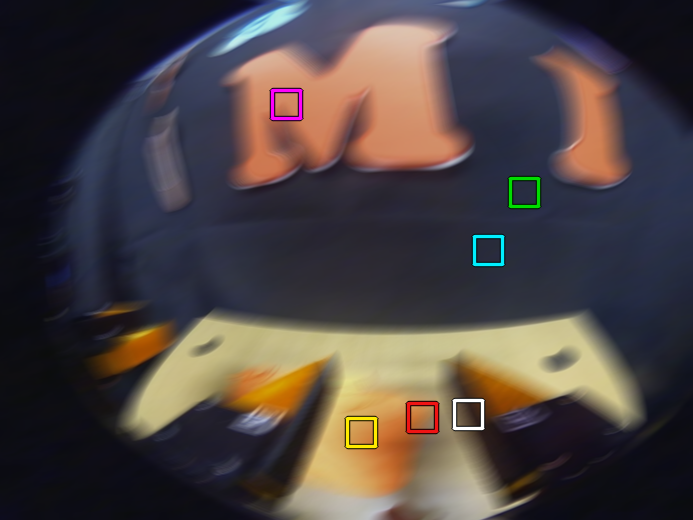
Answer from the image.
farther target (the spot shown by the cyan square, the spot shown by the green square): The spot shown by the cyan square.
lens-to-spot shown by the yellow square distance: 26 cm.
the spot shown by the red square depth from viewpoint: 27 cm.
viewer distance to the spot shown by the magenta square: 27 cm.
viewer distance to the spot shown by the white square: 8 cm.
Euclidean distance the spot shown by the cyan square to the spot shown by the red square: 33 cm.
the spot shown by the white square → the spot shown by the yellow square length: 28 cm.
